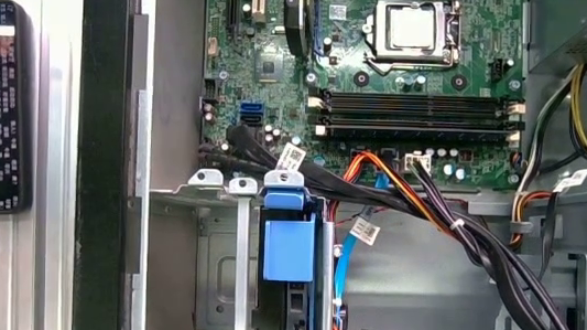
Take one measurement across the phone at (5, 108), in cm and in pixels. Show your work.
Actual span ≈ 16.4 cm
Edges: (5, 0), (5, 213)
Span in the image = 213 - 0 = 213 px
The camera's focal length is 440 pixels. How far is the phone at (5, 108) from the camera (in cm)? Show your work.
Distance = focal length * actual span / span in the image = 440 * 16.4 / 213 = 33.9 cm
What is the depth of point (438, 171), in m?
0.332
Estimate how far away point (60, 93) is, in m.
0.346
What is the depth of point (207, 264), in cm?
34.1
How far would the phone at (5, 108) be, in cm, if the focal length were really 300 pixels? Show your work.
Distance = focal length * actual span / span in the image = 300 * 16.4 / 213 = 23.1 cm
